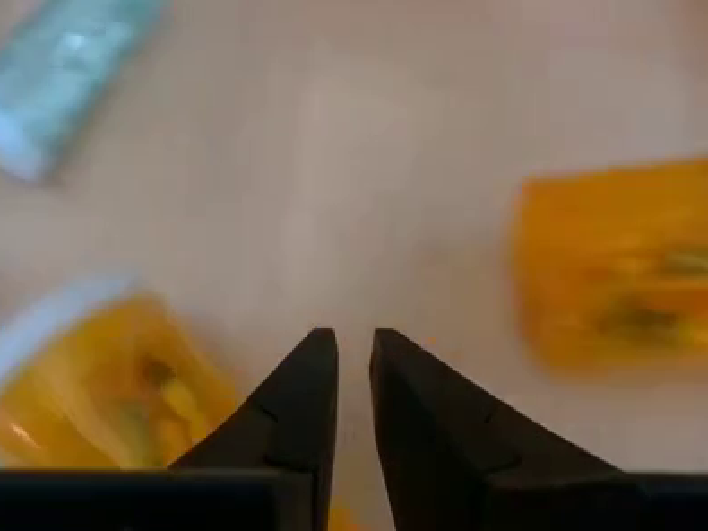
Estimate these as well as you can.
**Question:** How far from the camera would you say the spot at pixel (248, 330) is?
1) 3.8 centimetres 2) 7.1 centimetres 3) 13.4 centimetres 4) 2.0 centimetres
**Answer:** 3

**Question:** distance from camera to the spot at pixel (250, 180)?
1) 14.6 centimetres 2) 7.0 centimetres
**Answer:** 1

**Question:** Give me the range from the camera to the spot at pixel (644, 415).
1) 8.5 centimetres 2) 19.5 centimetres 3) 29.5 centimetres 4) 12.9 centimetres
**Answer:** 4

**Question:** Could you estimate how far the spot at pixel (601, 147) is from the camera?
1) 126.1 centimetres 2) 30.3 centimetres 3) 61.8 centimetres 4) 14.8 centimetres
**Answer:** 4

